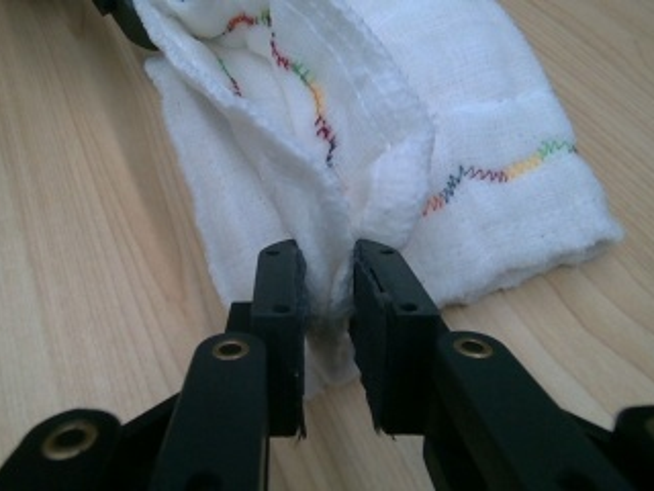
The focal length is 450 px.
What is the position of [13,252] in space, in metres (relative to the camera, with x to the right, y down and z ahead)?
(-0.101, 0.002, 0.134)

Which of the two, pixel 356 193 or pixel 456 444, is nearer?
pixel 456 444

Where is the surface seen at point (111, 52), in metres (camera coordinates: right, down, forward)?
(-0.094, -0.084, 0.185)

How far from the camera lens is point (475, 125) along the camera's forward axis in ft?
0.48

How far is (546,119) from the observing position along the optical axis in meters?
0.15

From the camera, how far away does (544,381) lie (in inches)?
5.15

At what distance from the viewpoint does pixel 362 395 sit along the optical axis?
0.12 m

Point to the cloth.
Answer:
[430, 134]

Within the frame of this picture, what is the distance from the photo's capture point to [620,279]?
5.93 inches

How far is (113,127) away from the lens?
16.3 centimetres

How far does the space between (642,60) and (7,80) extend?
0.908 ft

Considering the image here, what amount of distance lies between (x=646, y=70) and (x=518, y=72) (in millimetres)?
94

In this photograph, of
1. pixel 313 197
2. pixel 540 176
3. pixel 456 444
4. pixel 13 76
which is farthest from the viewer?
pixel 13 76

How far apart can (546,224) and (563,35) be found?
123mm

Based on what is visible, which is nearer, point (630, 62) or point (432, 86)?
point (432, 86)

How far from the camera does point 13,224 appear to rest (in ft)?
0.46

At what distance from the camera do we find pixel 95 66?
18.0cm
